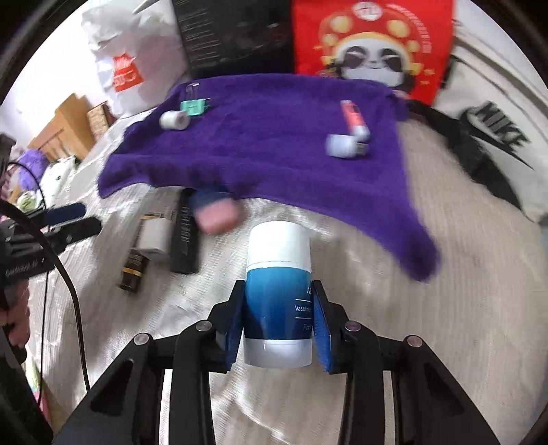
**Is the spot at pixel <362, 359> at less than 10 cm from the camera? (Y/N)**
Y

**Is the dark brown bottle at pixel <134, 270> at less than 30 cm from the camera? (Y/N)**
Y

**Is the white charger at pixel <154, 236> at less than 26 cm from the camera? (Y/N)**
Y

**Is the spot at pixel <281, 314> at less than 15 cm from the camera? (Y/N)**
Y

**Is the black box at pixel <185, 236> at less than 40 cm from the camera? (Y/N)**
Y

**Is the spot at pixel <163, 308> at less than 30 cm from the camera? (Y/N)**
Y

